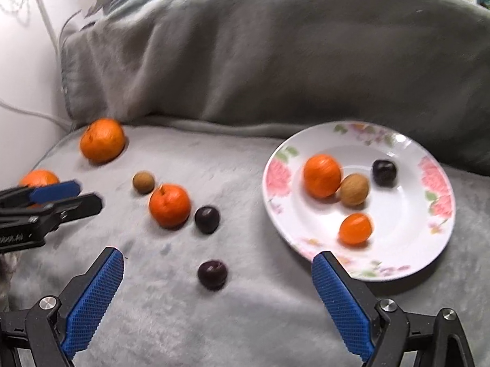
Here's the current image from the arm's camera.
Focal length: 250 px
From the middle of the image, which direction, left or right, should a sideways sweep go so that it meets the floral white plate at [413, 215] on its way to the border?
=> right
To centre the floral white plate at [413, 215] in the next shot, should the wrist yaw left or right?
=> right
